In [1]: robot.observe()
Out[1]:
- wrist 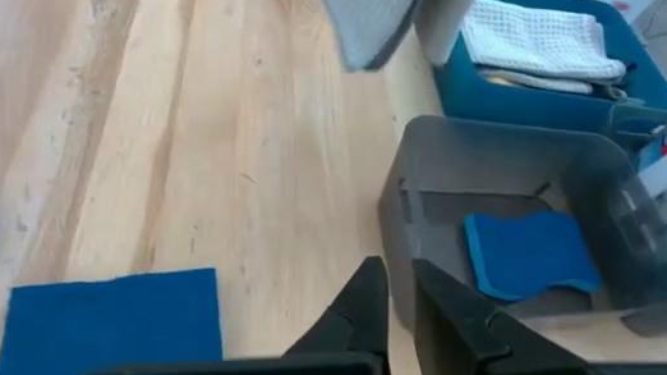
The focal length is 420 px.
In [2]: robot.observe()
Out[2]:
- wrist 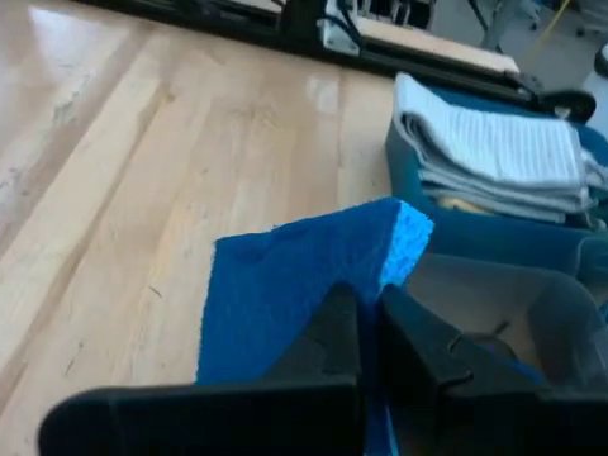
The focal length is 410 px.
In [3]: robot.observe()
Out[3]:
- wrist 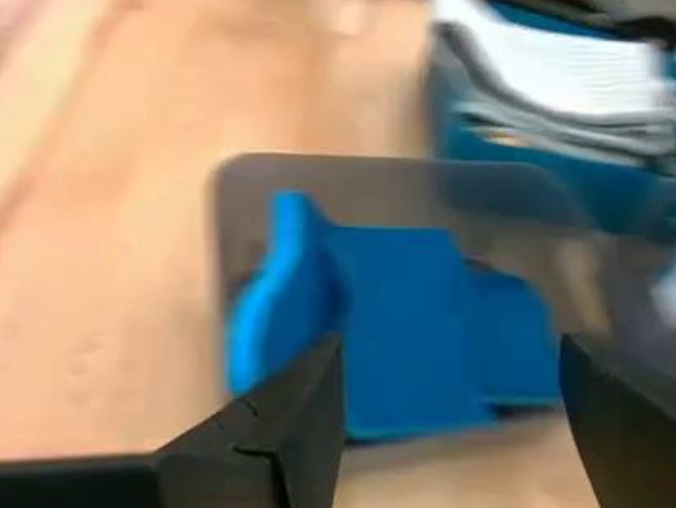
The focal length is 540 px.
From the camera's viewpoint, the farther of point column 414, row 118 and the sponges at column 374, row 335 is point column 414, row 118.
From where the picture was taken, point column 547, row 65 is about 38 cm away.
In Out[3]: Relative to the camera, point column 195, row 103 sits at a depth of 39 cm.
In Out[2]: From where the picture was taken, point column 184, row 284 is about 30 cm away.
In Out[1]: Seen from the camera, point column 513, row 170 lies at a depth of 34 cm.
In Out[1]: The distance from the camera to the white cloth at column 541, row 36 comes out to 43 cm.
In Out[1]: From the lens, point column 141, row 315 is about 24 cm away.
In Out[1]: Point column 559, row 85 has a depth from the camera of 40 cm.
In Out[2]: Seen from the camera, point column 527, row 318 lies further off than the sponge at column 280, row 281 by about 17 cm.
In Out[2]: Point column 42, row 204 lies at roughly 33 cm from the camera.
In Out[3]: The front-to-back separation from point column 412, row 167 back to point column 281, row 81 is 16 cm.
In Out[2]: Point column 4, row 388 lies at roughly 24 cm from the camera.
